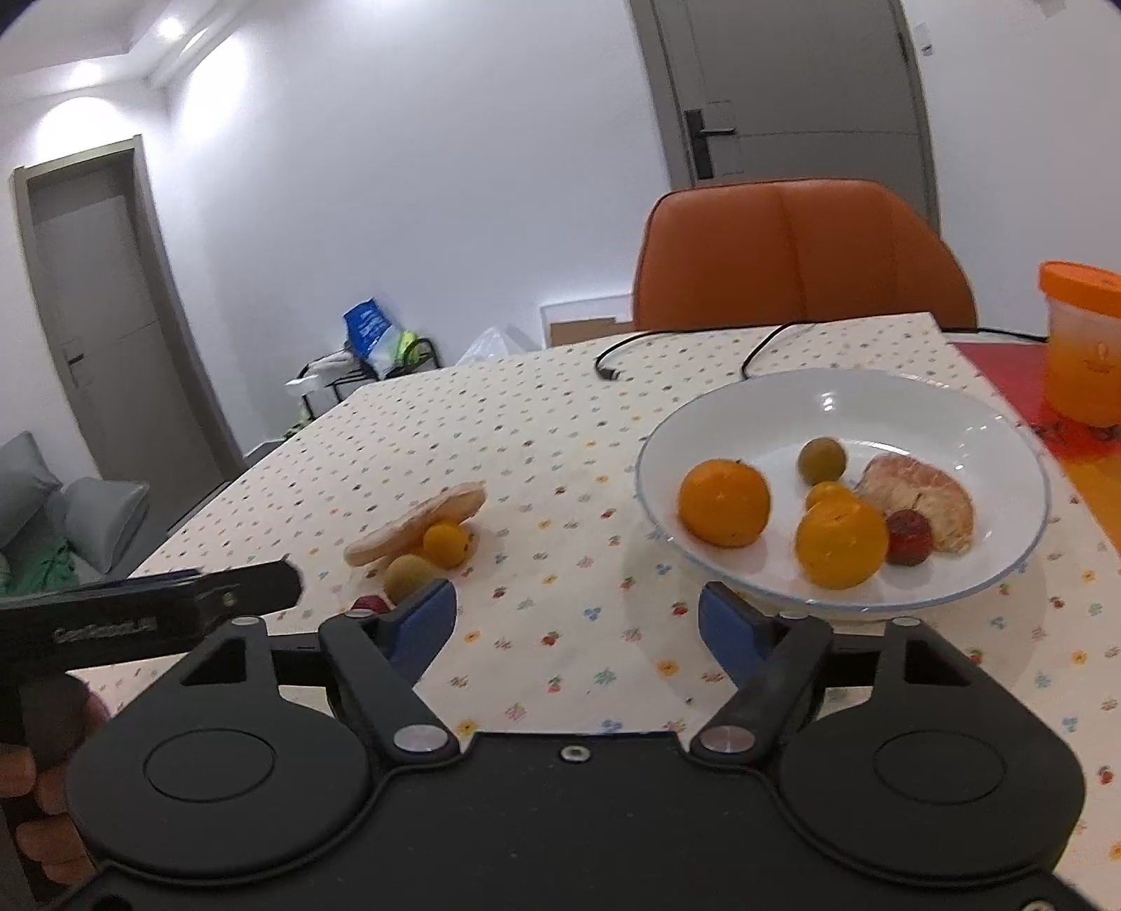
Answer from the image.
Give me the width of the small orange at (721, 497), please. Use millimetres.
Around 41mm, I'd say.

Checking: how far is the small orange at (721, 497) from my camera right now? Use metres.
0.22m or so.

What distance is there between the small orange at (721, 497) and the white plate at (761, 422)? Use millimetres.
~100mm

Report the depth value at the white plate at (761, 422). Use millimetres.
295mm.

